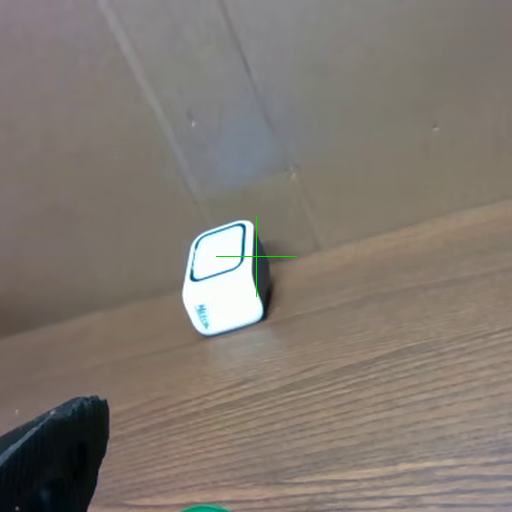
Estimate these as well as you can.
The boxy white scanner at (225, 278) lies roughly four hundred forty-six millimetres from the fingertips.
